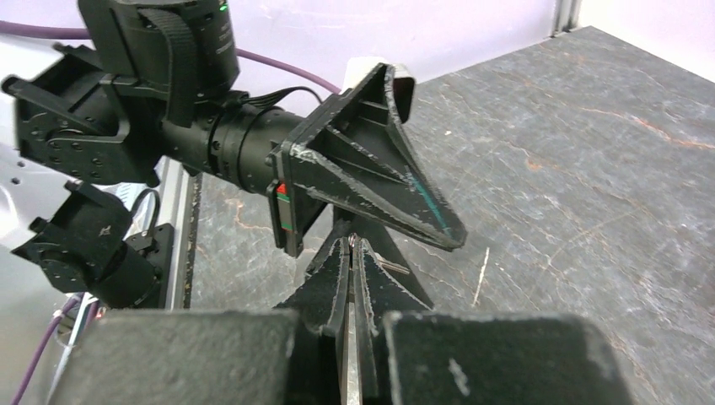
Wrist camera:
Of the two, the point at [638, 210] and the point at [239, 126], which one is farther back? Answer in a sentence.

Given the point at [638, 210] and the point at [239, 126], the farther one from the lens is the point at [638, 210].

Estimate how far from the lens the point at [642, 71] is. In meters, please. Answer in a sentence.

The point at [642, 71] has a depth from the camera of 0.507 meters.

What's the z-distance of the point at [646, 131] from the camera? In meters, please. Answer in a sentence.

The estimated depth of the point at [646, 131] from the camera is 0.432 meters.

